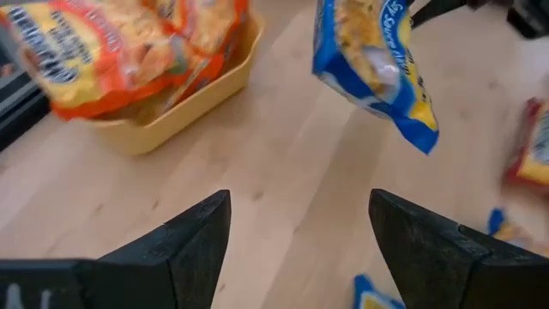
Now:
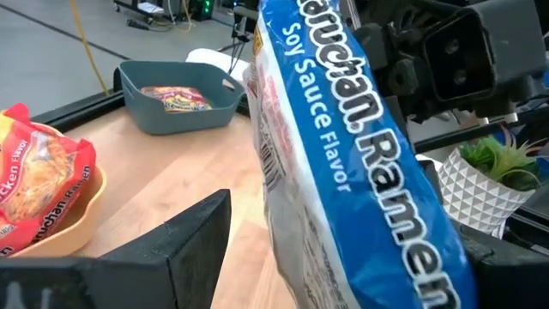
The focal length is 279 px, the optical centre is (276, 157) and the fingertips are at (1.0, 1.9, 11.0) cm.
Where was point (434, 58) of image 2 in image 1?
out of view
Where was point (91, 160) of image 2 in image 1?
[244, 6]
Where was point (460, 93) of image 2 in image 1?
out of view
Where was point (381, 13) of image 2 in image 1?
out of view
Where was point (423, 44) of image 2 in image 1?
out of view
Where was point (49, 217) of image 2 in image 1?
[224, 57]
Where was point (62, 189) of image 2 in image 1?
[228, 33]
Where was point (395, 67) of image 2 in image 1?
out of view
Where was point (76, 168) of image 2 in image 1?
[237, 13]
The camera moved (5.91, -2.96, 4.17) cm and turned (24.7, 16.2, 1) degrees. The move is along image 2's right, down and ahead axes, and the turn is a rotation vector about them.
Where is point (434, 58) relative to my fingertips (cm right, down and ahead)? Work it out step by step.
Match in image 1: out of view, so can't triangulate
Depth ≈ 17.0 cm
Right of the camera = (x - centre x) · depth / focal length = (434 - 276) · 17.0 / 279 = 9.6 cm
Down from the camera = (y - centre y) · depth / focal length = (58 - 157) · 17.0 / 279 = -6.0 cm
Offset = (right, down, depth) - fingertips = (9.6, -6.0, 17.0) - (1.0, 1.9, 11.0) = (8.6, -7.9, 6.0) cm
Would the fingertips close on that exact spot? no
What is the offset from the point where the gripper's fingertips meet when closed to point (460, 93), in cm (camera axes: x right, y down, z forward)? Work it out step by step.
Match in image 1: out of view, so can't triangulate
Depth ≈ 16.1 cm
Right of the camera = (x - centre x) · depth / focal length = (460 - 276) · 16.1 / 279 = 10.6 cm
Down from the camera = (y - centre y) · depth / focal length = (93 - 157) · 16.1 / 279 = -3.7 cm
Offset = (right, down, depth) - fingertips = (10.6, -3.7, 16.1) - (1.0, 1.9, 11.0) = (9.6, -5.6, 5.1) cm
Would the fingertips close on that exact spot? no
